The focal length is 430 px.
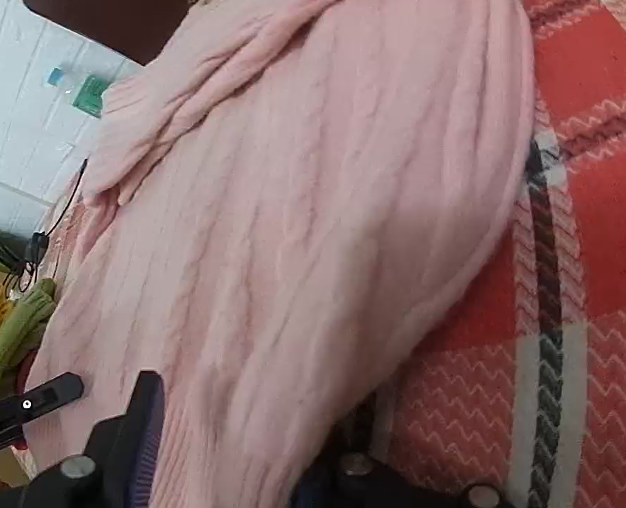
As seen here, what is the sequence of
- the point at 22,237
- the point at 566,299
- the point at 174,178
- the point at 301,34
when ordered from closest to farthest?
the point at 566,299 → the point at 301,34 → the point at 174,178 → the point at 22,237

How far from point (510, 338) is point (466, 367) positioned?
13mm

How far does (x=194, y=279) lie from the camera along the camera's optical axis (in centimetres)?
18.3

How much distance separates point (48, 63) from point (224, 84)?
58.3 centimetres

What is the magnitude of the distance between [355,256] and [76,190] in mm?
786

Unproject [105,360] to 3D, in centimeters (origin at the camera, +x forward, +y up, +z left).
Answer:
(23.5, -6.5, 12.3)

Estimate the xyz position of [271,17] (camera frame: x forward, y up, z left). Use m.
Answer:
(0.204, 0.125, 0.016)

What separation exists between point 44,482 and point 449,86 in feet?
0.449

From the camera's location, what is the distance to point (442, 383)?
96 mm

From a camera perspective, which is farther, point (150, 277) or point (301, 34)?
point (150, 277)

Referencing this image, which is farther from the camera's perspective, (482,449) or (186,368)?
(186,368)

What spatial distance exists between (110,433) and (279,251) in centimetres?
7.7

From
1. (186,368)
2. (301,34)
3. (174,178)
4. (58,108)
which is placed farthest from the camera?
(58,108)

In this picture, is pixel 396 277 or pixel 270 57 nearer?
pixel 396 277

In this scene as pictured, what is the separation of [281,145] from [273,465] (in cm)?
12.3

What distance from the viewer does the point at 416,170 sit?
10.8 cm

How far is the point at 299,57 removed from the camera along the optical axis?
0.187 m

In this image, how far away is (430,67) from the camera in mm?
121

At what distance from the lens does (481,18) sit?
0.114 m

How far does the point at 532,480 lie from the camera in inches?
2.76

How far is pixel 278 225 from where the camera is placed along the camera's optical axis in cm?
14.5

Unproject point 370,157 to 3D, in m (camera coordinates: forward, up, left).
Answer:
(0.120, 0.027, -0.017)

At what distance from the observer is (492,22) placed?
0.111m
